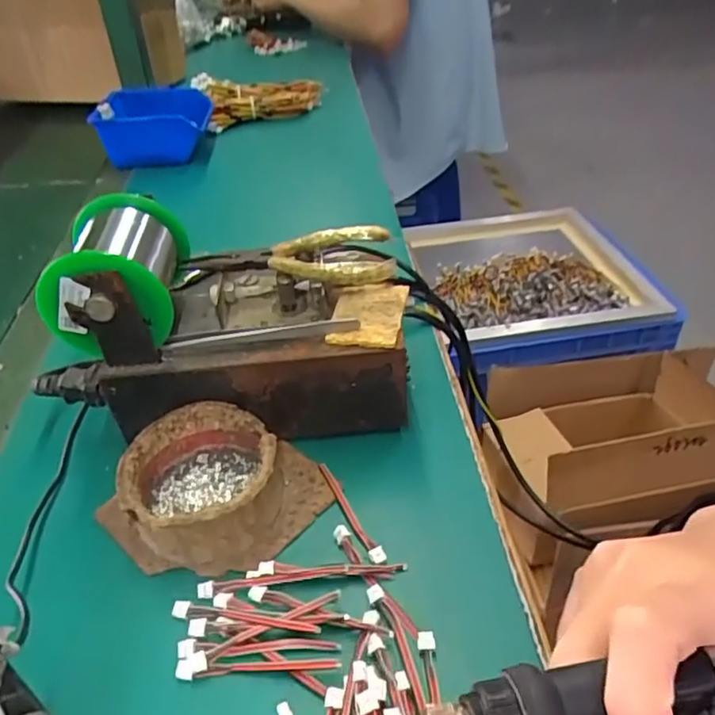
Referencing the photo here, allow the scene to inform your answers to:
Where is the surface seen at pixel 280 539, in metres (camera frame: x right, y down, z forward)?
(-0.042, 0.100, 0.340)

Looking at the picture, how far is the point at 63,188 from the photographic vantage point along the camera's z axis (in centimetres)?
77.4

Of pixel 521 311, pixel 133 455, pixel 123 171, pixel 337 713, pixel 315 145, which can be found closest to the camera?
pixel 337 713

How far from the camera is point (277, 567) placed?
0.318 m

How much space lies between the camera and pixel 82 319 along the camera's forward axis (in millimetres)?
337

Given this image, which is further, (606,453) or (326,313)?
(606,453)

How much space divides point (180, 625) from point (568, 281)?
3.283ft

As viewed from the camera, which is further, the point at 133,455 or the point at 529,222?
the point at 529,222

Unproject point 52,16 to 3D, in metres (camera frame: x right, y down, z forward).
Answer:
(-0.434, -0.486, 0.882)

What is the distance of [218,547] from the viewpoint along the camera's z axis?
32.3cm

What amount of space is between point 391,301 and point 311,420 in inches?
3.49

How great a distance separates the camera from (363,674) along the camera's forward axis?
27.0 cm

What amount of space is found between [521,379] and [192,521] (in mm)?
755

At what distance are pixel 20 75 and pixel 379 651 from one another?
1056mm

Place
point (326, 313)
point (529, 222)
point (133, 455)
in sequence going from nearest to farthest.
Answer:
point (133, 455), point (326, 313), point (529, 222)

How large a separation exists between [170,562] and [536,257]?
1.065m

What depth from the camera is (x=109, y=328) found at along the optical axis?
34.1 centimetres

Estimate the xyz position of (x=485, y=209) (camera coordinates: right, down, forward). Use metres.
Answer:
(0.421, -0.486, 2.034)

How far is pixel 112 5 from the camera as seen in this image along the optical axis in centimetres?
75.6

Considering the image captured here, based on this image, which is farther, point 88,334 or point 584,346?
point 584,346

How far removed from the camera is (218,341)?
363 mm

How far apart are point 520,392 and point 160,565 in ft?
2.439

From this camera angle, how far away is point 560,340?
1094 mm
